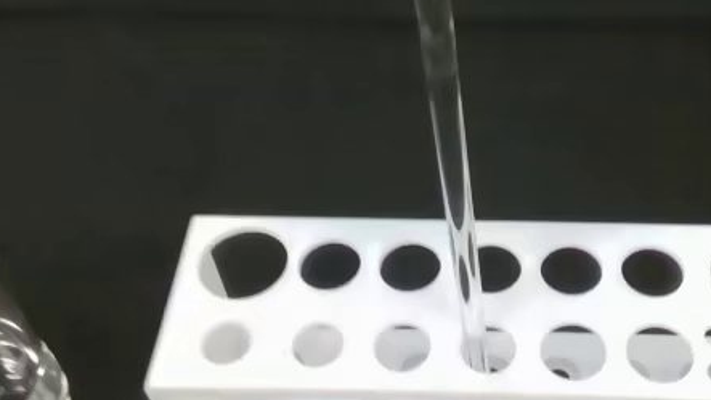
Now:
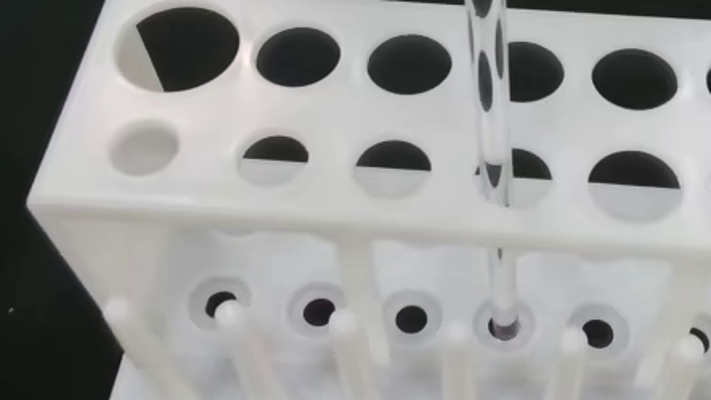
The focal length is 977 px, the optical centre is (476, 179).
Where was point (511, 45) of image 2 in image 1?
[480, 250]
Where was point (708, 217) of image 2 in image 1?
[625, 372]
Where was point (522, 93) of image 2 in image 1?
[491, 286]
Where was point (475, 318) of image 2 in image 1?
out of view
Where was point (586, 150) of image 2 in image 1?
[538, 325]
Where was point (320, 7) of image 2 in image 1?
[343, 226]
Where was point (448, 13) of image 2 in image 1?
[435, 226]
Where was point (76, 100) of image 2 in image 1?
[173, 308]
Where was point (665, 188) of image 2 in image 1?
hidden
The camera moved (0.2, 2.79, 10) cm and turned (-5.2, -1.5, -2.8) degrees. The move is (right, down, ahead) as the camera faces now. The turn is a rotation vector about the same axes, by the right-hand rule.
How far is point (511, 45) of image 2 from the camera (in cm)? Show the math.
Match in image 1: (480, 250)
Lens distortion: small
Corrected for the turn = (480, 250) rotated by (5.2, 1.5, 2.8) degrees = (504, 162)
Parallax in y = 162 - 45 = 117 px
Pixels from centre = 162 - 179 = -17 px
Depth = (focal length * move down - pixels from centre * move ahead) / parallax = (977 * 2.79 - (-17) * 10) / 117 = (2725.83 - (-170)) / 117 = 2895.83 / 117 = 24.8 cm
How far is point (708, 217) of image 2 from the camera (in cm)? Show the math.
Match in image 1: (625, 372)
Lens distortion: small
Corrected for the turn = (625, 372) rotated by (5.2, 1.5, 2.8) degrees = (642, 289)
Parallax in y = 289 - 217 = 72 px
Pixels from centre = 289 - 179 = 110 px
Depth = (focal length * move down - pixels from centre * move ahead) / parallax = (977 * 2.79 - 110 * 10) / 72 = (2725.83 - 1100) / 72 = 1625.83 / 72 = 22.6 cm
